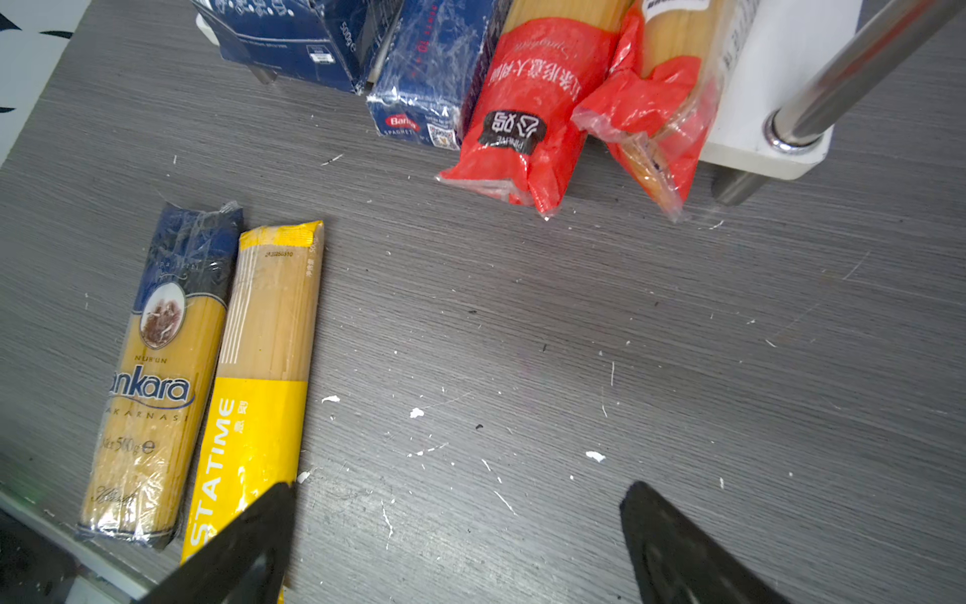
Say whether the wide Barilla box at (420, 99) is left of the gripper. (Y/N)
Y

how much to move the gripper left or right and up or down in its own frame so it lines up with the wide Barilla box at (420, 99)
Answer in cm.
left by 2.2, then up by 9.9

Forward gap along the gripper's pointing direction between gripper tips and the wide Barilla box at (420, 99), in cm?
17.4

